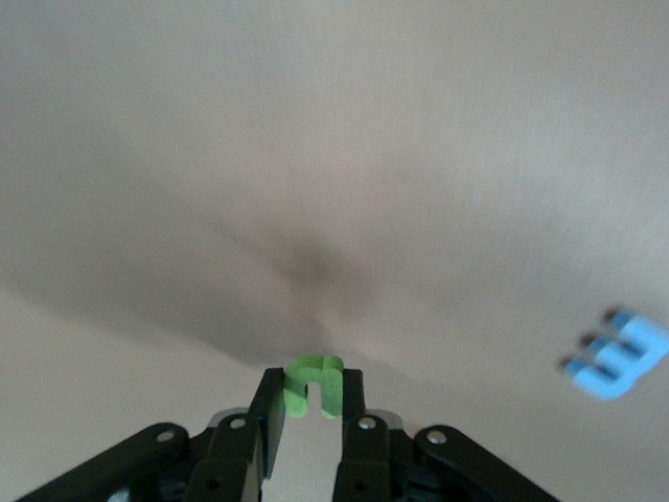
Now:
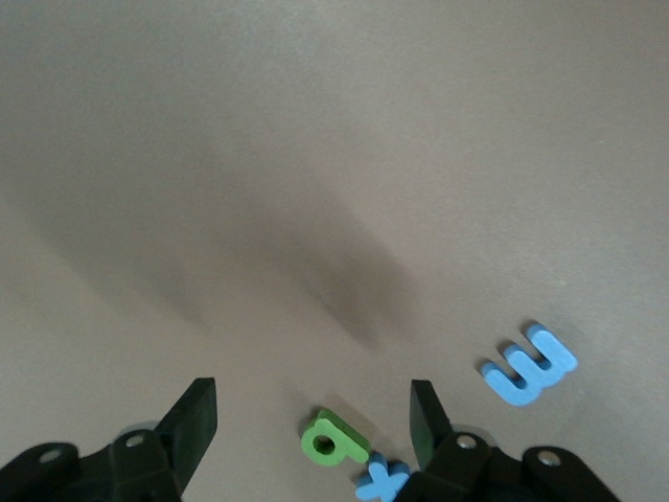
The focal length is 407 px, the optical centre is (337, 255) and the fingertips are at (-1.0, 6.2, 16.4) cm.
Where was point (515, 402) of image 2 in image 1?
[607, 396]
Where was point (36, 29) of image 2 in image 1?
out of view
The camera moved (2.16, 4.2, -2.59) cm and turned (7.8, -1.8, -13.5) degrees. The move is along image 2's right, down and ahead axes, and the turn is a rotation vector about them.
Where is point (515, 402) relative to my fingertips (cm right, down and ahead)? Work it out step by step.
Match in image 1: (607, 396)
Lens distortion: small
Without the rotation = (607, 396) rotated by (-7.8, 1.8, 13.5) degrees = (595, 533)
Shift in y = 533 - 402 = 131 px
Pixels from centre = 533 - 255 = 278 px
Depth = (focal length * move down - pixels from centre * move ahead) / shift = (407 * 4.2 - 278 * (-2.59)) / 131 = (1709.4 - (-720.02)) / 131 = 2429.42 / 131 = 18.5 cm
Right of the camera = (x - centre x) * depth / focal length = (515 - 337) * 18.5 / 407 = 8.1 cm
Down from the camera = (y - centre y) * depth / focal length = (402 - 255) * 18.5 / 407 = 6.7 cm
From the fingertips = (right, down, depth) - fingertips = (8.1, 6.7, 18.5) - (-1.0, 6.2, 16.4) = (9.1, 0.5, 2.1) cm
Between the fingers? no
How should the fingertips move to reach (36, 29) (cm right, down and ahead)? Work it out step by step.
Match in image 1: out of view, so can't triangulate
Estimated depth ≈ 18.7 cm
Right of the camera ≈ -14.0 cm
Down from the camera ≈ -10.5 cm
From the fingertips = (right, down, depth) - fingertips = (-14.0, -10.5, 18.7) - (-1.0, 6.2, 16.4) = (-13.0, -16.7, 2.3) cm
Between the fingers? no
